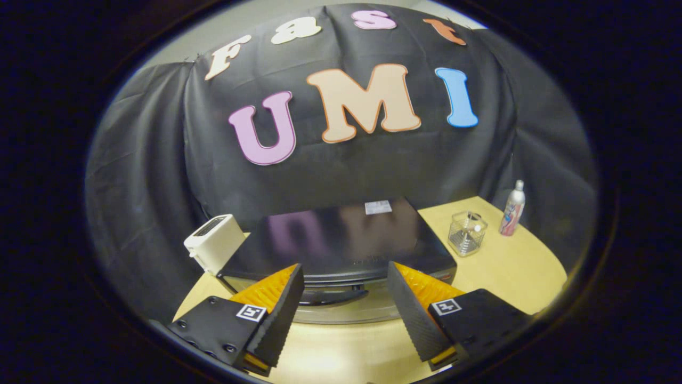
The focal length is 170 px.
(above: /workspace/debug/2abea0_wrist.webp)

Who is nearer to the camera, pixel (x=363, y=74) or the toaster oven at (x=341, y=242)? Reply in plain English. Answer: I'd say the toaster oven at (x=341, y=242).
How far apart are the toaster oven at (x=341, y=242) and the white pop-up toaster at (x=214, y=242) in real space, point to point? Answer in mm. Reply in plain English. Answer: Somewhere around 436 millimeters.
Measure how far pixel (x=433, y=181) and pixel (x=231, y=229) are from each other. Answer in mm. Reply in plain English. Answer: I'd say 788 millimeters.
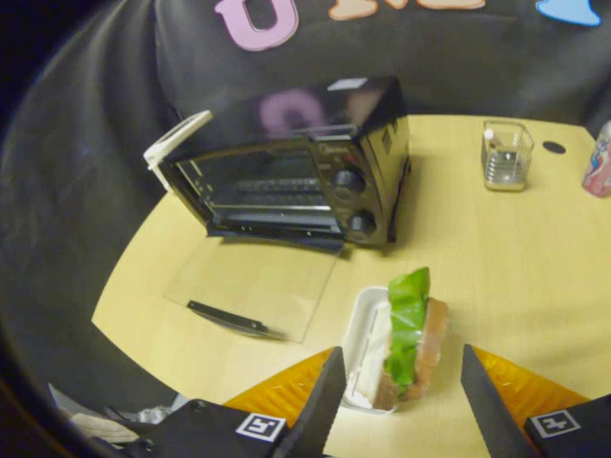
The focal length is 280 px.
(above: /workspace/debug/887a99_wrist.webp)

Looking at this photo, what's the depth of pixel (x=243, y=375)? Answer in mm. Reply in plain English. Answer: 316 millimeters, roughly.
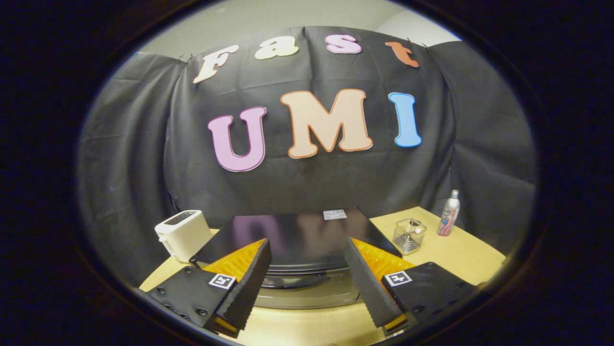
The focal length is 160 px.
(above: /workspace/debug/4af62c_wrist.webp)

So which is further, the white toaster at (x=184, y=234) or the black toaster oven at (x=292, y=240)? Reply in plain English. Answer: The white toaster, by depth.
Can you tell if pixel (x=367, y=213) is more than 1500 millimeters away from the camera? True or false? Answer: false
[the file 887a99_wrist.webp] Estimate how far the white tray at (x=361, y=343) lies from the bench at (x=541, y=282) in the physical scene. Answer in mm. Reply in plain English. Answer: That's roughly 246 millimeters.
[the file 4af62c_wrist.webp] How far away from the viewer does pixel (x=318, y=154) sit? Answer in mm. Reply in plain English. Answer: Close to 624 millimeters.
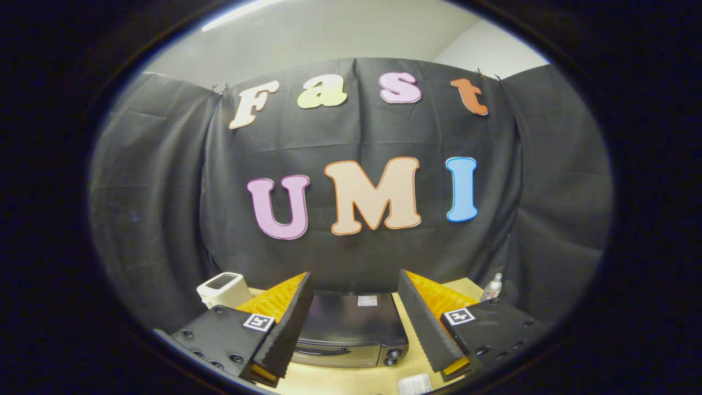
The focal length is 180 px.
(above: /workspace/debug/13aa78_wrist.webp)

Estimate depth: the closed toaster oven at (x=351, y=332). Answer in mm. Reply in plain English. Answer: That's 278 millimeters.
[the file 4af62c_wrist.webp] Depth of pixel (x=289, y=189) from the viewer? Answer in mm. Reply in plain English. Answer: 669 millimeters.
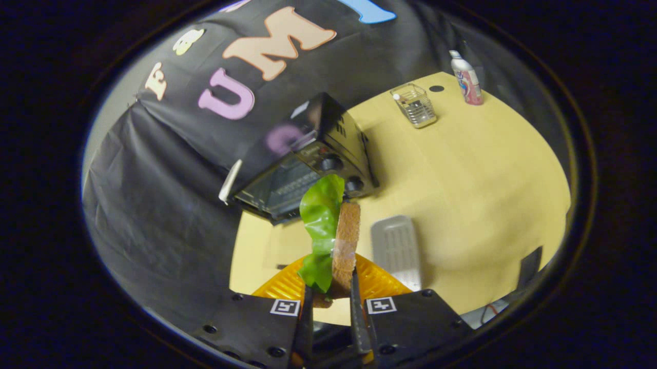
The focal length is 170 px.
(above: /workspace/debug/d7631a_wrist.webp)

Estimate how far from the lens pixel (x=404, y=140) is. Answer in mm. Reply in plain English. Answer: 402 millimeters.
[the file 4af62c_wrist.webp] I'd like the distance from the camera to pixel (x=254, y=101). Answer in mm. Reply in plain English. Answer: Looks like 579 millimeters.
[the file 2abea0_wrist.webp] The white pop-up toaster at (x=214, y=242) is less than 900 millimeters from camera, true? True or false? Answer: true
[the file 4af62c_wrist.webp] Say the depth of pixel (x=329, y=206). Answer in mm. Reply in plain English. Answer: Its depth is about 684 millimeters.
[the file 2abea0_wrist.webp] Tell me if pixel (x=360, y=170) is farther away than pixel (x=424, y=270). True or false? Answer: true
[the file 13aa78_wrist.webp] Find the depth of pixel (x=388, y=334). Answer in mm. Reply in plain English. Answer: Somewhere near 264 millimeters.
